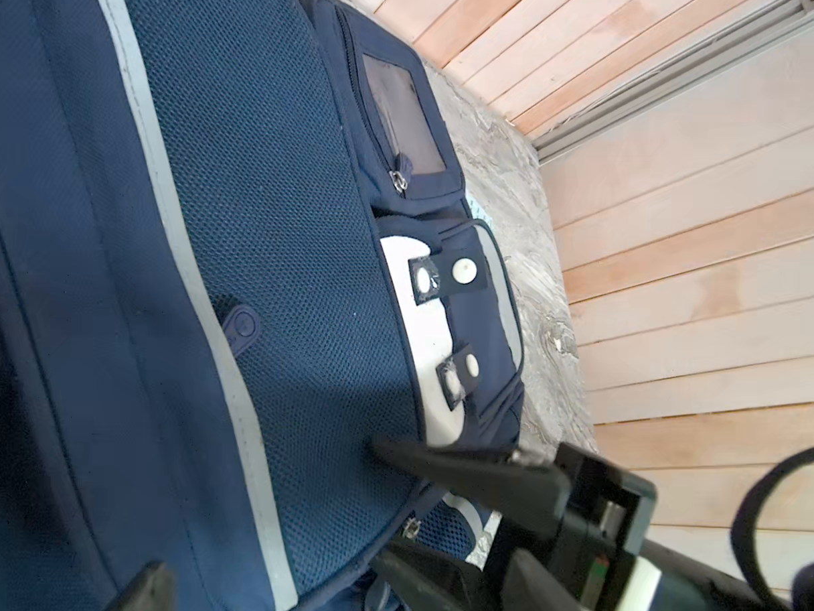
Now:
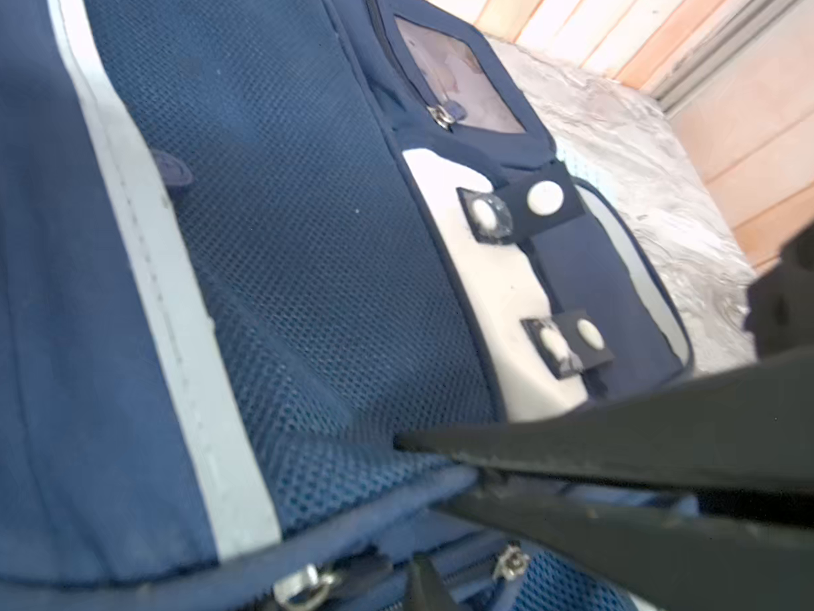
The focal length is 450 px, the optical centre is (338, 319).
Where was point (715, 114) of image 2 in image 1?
[573, 175]
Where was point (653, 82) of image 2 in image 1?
[537, 133]
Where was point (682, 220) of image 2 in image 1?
[533, 263]
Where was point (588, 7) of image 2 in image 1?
[506, 59]
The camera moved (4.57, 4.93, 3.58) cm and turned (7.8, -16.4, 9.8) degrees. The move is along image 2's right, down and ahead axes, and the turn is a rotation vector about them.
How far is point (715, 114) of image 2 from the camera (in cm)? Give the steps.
Same point in image 1: (573, 175)
Lens distortion: small, but non-square pixels can throw off triangulation
Estimated depth ≈ 61.7 cm
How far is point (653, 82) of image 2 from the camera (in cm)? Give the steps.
Same point in image 1: (537, 133)
Lens distortion: small, but non-square pixels can throw off triangulation
Estimated depth ≈ 64.7 cm
